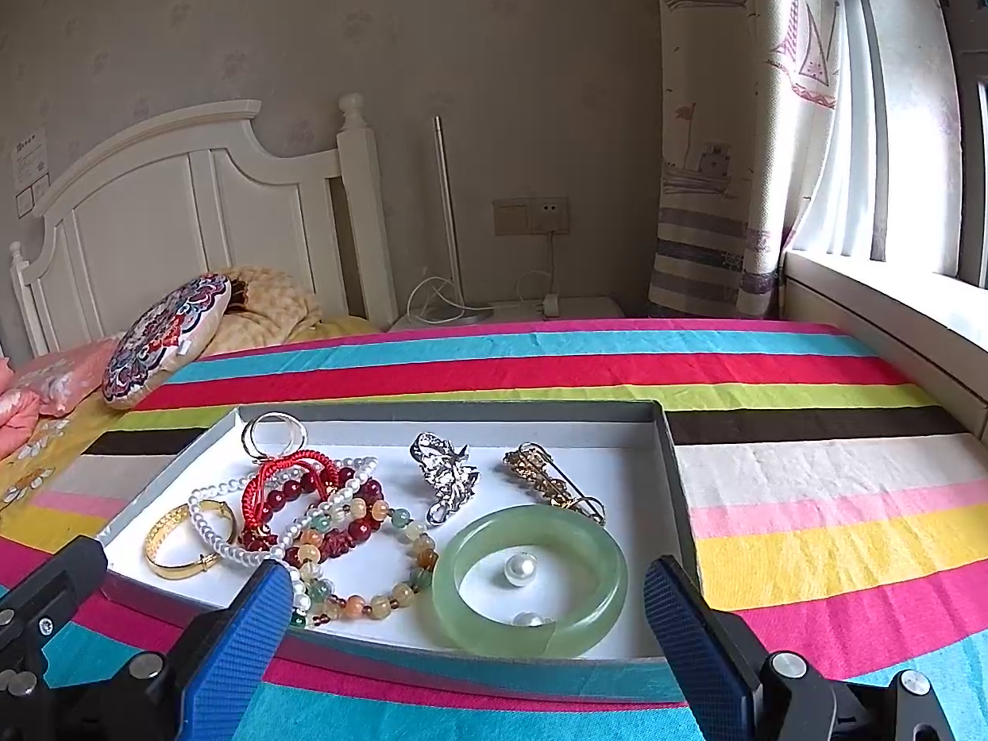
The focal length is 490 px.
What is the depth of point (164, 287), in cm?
119.4
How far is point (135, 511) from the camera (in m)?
0.237
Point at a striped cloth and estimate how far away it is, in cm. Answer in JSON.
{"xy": [853, 522], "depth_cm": 20.0}
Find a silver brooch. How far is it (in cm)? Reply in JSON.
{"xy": [447, 468], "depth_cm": 26.4}
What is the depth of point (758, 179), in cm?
49.0
